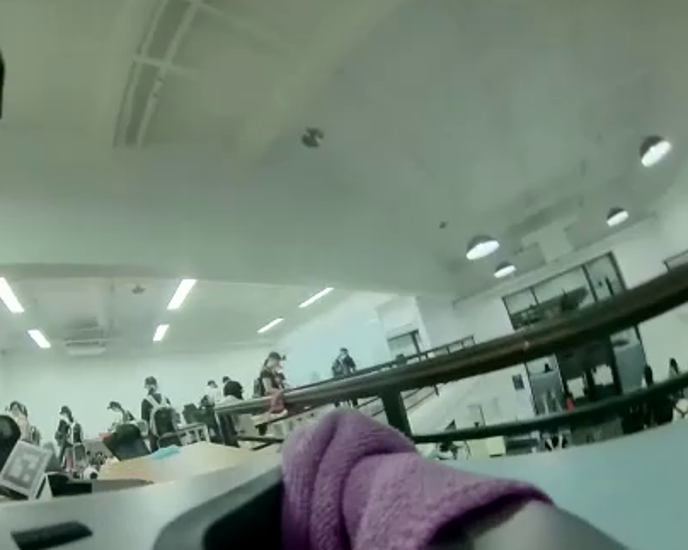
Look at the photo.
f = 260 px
Distance of point (358, 137) from the lens (metres)? Use a full sentence. -> The picture puts point (358, 137) at a depth of 2.56 meters.
Distance from camera: which is greater, point (264, 200) or point (448, 160)? Use a full sentence. -> Comparing point (264, 200) with point (448, 160), the object at greater depth is point (448, 160).
So how far away from us is point (154, 188) in this picture (metres)? Use a full sentence. -> From where the picture was taken, point (154, 188) is about 1.81 meters away.
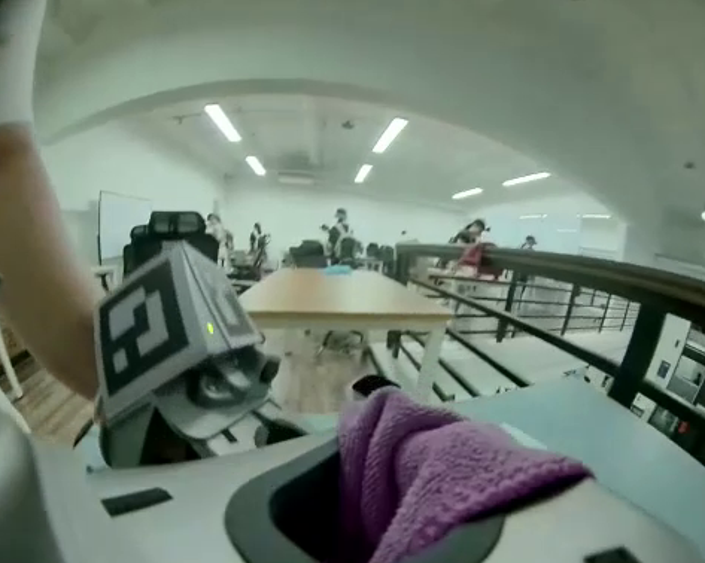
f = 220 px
Distance of point (410, 300) from the lens (metres)? Use a full sentence. -> The picture puts point (410, 300) at a depth of 0.95 meters.
Distance from camera: which is greater, point (531, 404) or point (549, 148)? Use a full sentence. -> Comparing point (531, 404) with point (549, 148), the object at greater depth is point (549, 148).
So how far away from us is point (270, 463) in this picture (metres)? Use a full sentence. -> From where the picture was taken, point (270, 463) is about 0.06 meters away.
